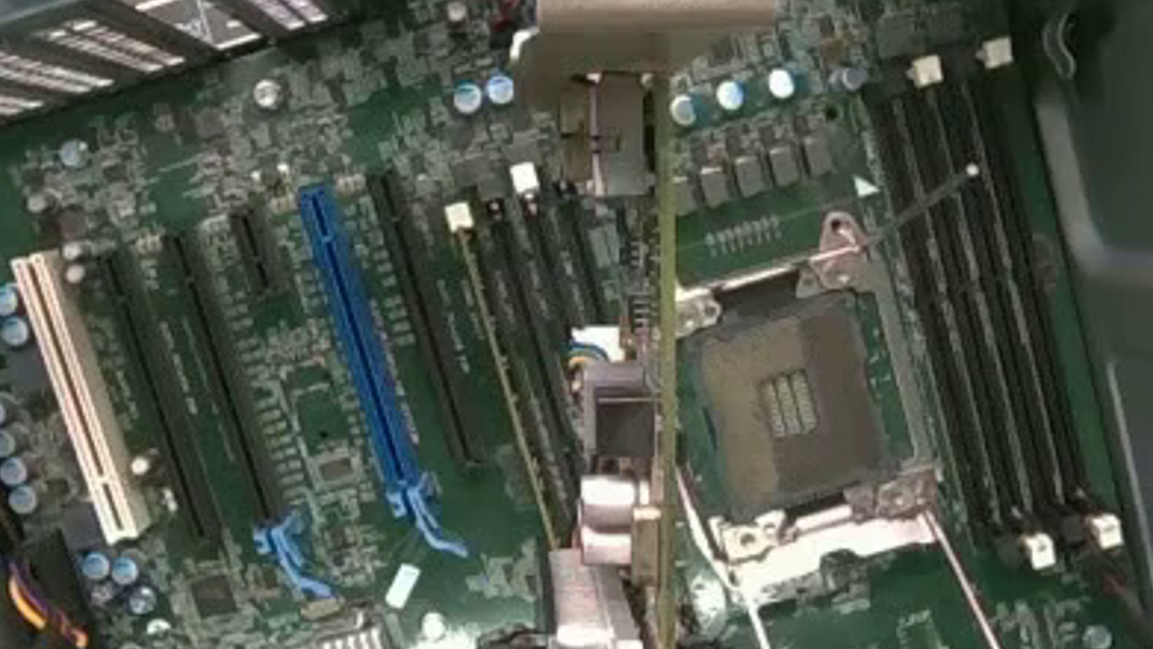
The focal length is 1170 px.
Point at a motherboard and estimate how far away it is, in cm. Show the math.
Pixel: (305, 293)
Edges: (29, 525), (1064, 262)
Span in pixels = sqrt((1064 - 29)^2 + (525 - 262)^2) = 1068 px
True span ≈ 31.7 cm
Distance from the camera = focal length * true span / span in pixels = 1170 * 31.7 / 1068 = 34.7 cm
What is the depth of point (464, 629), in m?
0.352
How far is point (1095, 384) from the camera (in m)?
0.348
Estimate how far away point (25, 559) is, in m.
0.325
